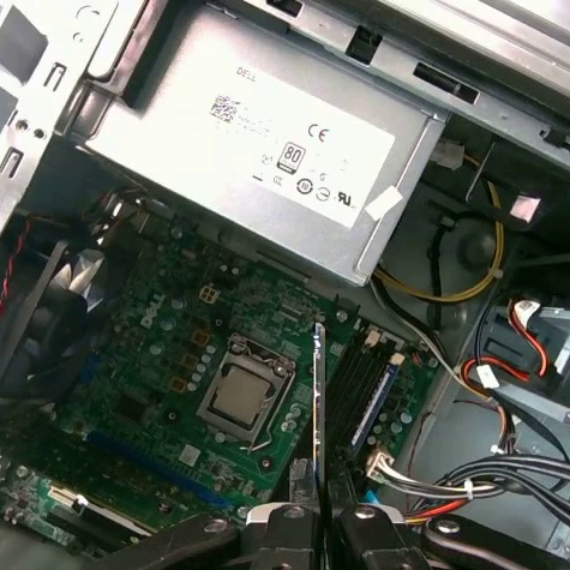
Which one is physically more compact, the grey power supply or the white label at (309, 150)?
[A] the grey power supply [B] the white label
B

In this photo, which way must the grey power supply travel vertically to reach the green motherboard at (184, 419): up or down?
[A] down [B] up
A

What depth direction, closer to the camera or farther from it, takes the grey power supply to the green motherboard at (184, 419)?
[A] farther [B] closer
A

To place the white label at the green motherboard at (184, 419), which direction across the image would it travel, left or right?
[A] right [B] left
B

would the white label travel farther from the camera or closer to it on its way to the green motherboard at (184, 419)?
[A] farther [B] closer
A

The direction from the green motherboard at (184, 419) to the white label in the image: down or up?
[A] up [B] down
A

